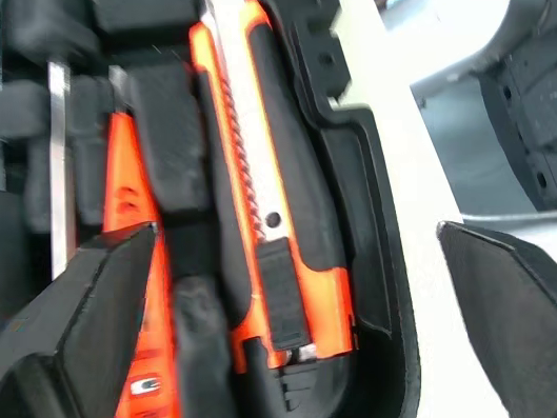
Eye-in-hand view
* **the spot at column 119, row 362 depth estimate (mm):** 77
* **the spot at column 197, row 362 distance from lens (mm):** 113
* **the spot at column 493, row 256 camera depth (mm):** 82
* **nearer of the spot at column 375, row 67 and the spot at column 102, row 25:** spot at column 102, row 25
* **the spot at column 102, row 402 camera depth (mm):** 69
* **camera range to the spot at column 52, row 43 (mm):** 135
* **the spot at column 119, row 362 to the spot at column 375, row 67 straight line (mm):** 147
